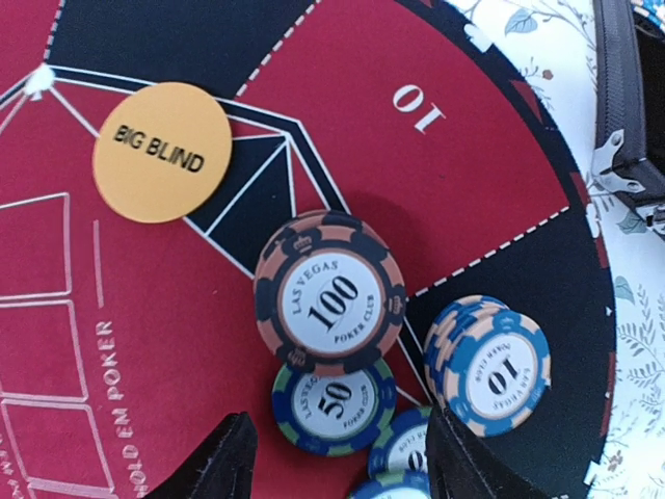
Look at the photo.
<question>camera to pixel (414, 57) distance pls
1) 7.6 centimetres
2) 12.2 centimetres</question>
<answer>2</answer>
<question>From where the camera is, is pixel (396, 399) the more distant one compared to pixel (300, 311)?
1) Yes
2) No</question>
<answer>1</answer>
<question>pixel (556, 83) further from lens than pixel (530, 340)
1) No
2) Yes</question>
<answer>2</answer>
